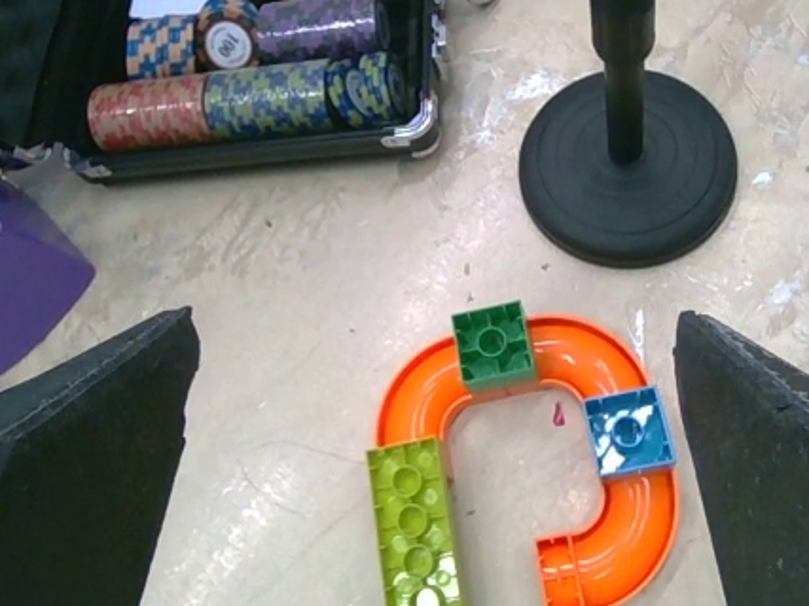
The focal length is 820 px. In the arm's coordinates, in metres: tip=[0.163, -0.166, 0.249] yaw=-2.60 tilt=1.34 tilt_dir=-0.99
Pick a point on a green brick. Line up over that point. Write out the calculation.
Green brick: at (408, 464)
Spot straight below the gripper: (555, 503)
Gap right in the image ≈ -0.059 m
Gap up in the image ≈ 0.014 m
Image right, in the arm's axes = (cos(yaw), sin(yaw)) = (cos(-2.60), sin(-2.60)) = (-0.857, -0.516)
Image up, in the arm's axes = (-sin(yaw), cos(yaw)) = (0.516, -0.857)
Move = gap right × image right + gap up × image up = -0.059 × (-0.857, -0.516) + 0.014 × (0.516, -0.857) = (0.058, 0.018) m
Target = tip + move = (0.163, -0.166) + (0.058, 0.018) = (0.221, -0.148) m
Distance to move = √(0.058² + 0.018²) = 0.061 m
Already lined up (within 0.02 m)? 0.061 ≥ 0.02, so no
